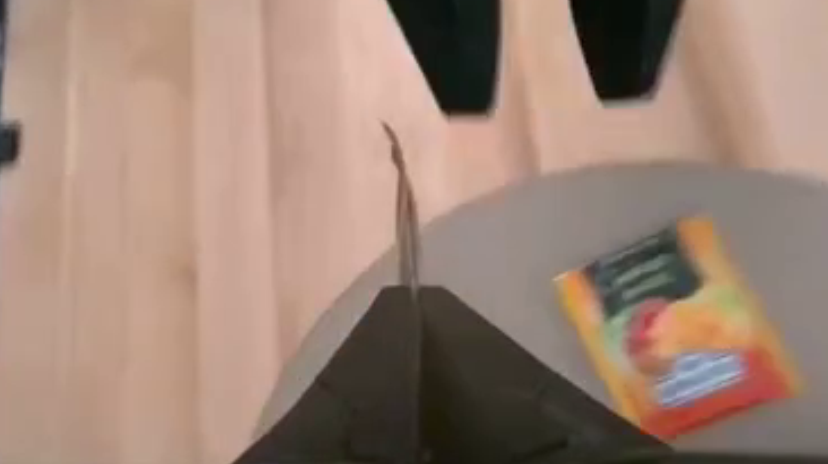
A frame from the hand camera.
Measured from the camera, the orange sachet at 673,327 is 29.6 centimetres away.
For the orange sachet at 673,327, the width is 6.8 centimetres.
